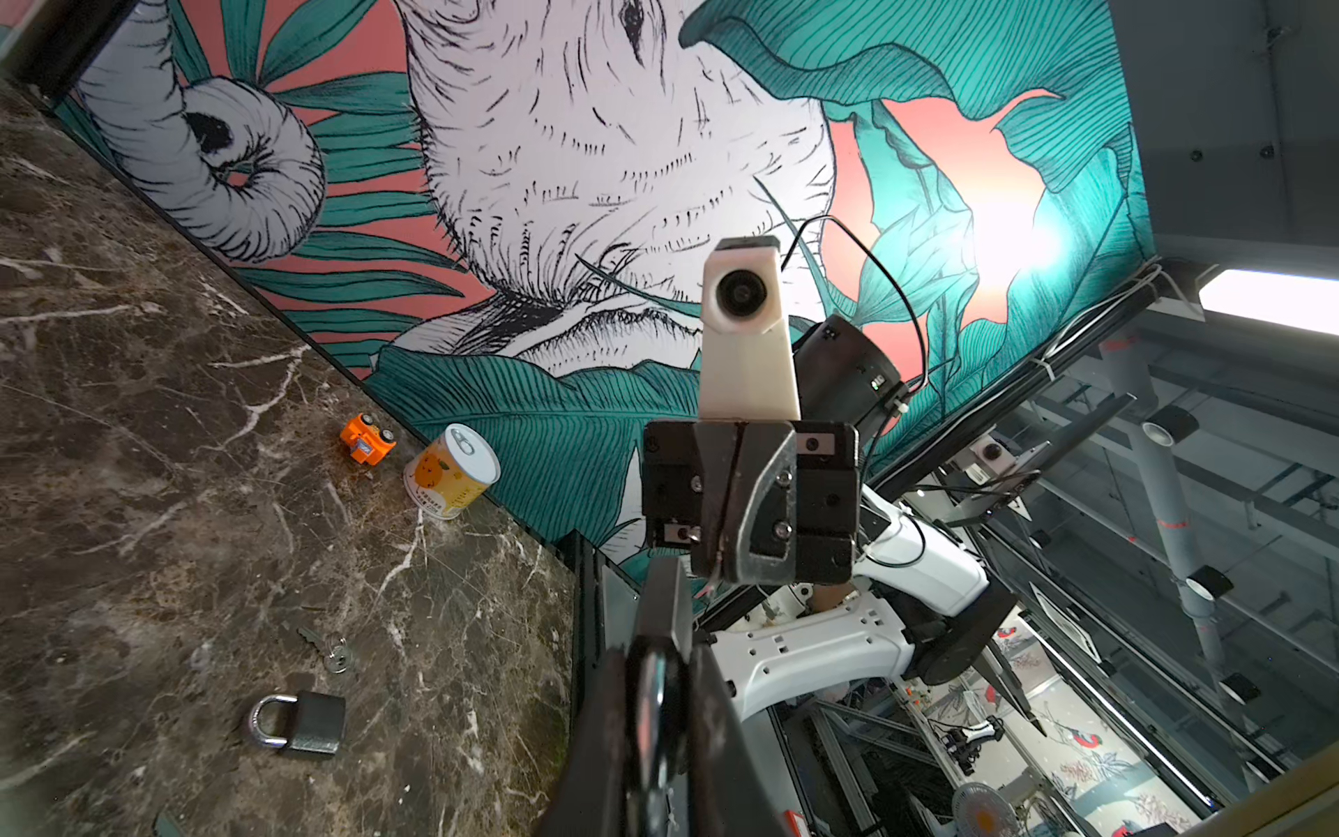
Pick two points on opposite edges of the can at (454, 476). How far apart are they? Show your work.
True span ≈ 7.0 cm
Opposite edges: (427, 447), (476, 499)
Span in pixels = √((476 − 427)² + (499 − 447)²) = 71 px
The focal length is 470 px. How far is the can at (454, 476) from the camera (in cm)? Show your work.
Depth = focal length × true span / span in pixels = 470 × 7.0 / 71 = 46.3 cm
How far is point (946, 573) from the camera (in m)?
0.390
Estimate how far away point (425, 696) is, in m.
0.362
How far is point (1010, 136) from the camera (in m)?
0.599
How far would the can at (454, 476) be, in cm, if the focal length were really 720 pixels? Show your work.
Depth = focal length × true span / span in pixels = 720 × 7.0 / 71 = 71.0 cm
